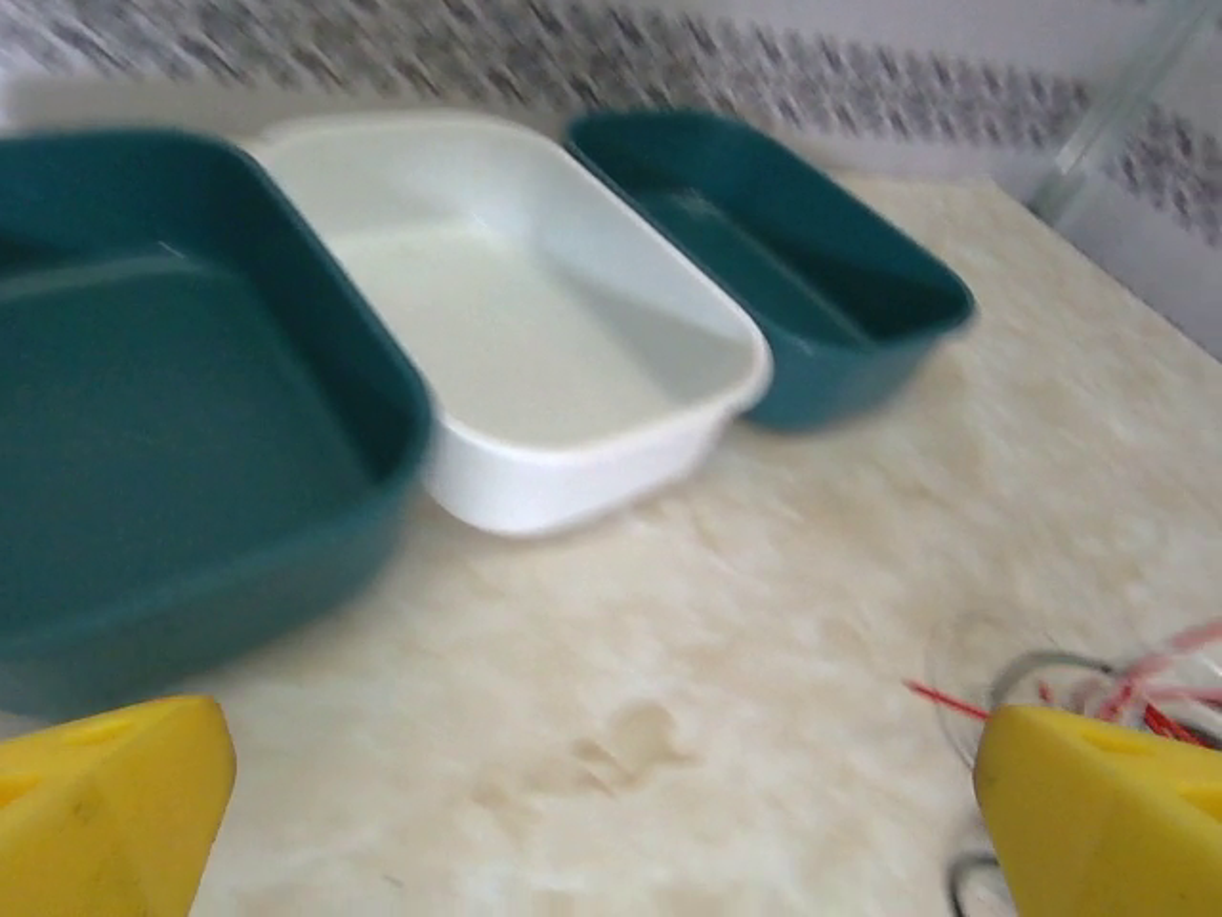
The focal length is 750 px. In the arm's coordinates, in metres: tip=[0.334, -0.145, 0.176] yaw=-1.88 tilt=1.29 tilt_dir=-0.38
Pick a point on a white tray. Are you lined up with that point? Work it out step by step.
White tray: at (587, 363)
Spot straight below the gripper: below the image
Offset right in the image: about 0.026 m
Offset up in the image: about 0.277 m
Image right, in the arm's axes = (cos(yaw), sin(yaw)) = (cos(-1.88), sin(-1.88)) = (-0.304, -0.953)
Image up, in the arm's axes = (-sin(yaw), cos(yaw)) = (0.953, -0.304)
Move = offset right * image right + offset up * image up = 0.026 * (-0.304, -0.953) + 0.277 * (0.953, -0.304) = (0.256, -0.109) m
New position = tip + move = (0.334, -0.145) + (0.256, -0.109) = (0.590, -0.254) m
Length of the move = sqrt(0.256^2 + (-0.109)^2) = 0.278 m
Lined up (within 0.02 m)? 0.278 >= 0.02, so no
